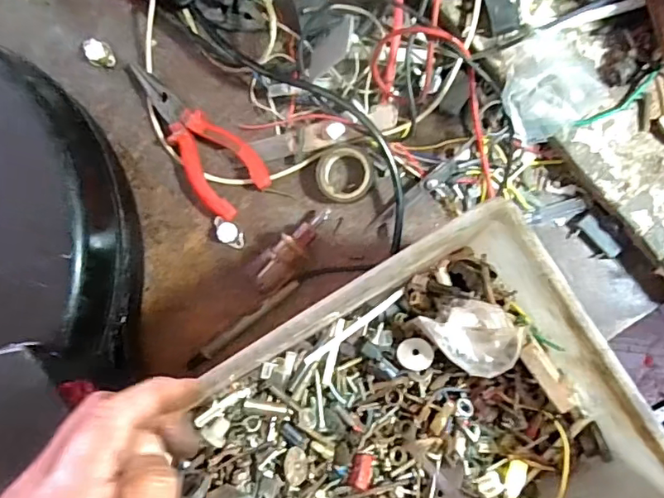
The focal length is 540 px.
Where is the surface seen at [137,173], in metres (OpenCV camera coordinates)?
(-0.163, -0.063, 0.455)

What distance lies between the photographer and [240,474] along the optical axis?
1.077 feet

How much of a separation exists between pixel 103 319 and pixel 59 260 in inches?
2.05

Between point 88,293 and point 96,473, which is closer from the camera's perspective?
point 96,473

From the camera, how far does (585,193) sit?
389 millimetres

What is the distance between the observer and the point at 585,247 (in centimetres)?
39.4

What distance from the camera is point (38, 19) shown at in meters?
0.470

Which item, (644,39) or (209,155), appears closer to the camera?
(644,39)

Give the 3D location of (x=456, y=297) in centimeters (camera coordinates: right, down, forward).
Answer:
(7.9, 3.1, 33.9)

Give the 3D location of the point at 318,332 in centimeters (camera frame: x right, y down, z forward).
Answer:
(-0.9, 5.8, 37.5)

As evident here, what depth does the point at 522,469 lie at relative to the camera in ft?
1.102

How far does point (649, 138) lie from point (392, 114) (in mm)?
178

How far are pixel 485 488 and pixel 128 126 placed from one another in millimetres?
388

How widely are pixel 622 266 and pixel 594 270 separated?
1.9cm

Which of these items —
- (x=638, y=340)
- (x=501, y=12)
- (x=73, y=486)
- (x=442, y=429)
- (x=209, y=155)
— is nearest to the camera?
(x=73, y=486)

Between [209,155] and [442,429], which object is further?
[209,155]

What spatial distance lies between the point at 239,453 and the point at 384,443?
9.5 cm

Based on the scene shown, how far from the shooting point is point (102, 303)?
373 mm

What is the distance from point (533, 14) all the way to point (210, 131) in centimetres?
25.5

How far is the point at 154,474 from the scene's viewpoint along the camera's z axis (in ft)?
0.770

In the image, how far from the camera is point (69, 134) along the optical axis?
0.364 m

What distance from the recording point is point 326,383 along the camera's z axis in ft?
1.168

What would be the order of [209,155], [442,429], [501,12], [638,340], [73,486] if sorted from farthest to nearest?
[638,340] → [209,155] → [501,12] → [442,429] → [73,486]
